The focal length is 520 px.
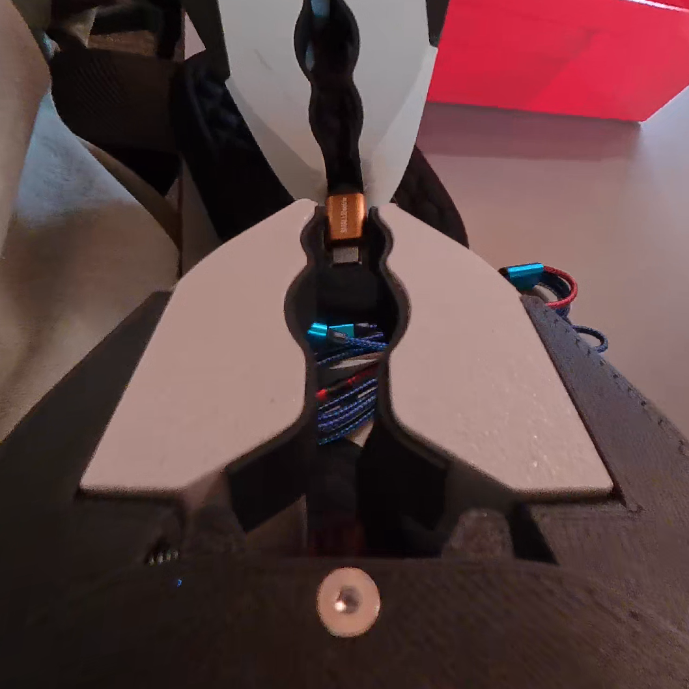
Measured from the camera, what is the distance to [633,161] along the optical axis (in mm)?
387

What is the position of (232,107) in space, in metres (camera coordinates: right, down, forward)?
(-0.058, -0.123, 0.250)

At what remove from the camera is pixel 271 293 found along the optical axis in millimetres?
95

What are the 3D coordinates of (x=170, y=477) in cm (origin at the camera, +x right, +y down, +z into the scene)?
(-2.2, 1.5, 7.0)

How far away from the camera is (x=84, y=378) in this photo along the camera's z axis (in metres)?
0.081

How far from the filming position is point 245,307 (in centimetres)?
9.2

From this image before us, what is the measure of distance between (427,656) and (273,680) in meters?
0.014

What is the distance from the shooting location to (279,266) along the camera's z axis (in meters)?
0.101

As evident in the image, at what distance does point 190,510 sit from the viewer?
6.8 cm

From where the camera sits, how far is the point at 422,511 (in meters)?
0.080

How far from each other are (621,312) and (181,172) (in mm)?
258

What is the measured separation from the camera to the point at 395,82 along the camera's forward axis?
143 mm

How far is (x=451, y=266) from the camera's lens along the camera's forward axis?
0.333 feet

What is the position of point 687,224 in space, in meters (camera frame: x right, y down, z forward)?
(0.251, -0.091, 0.371)
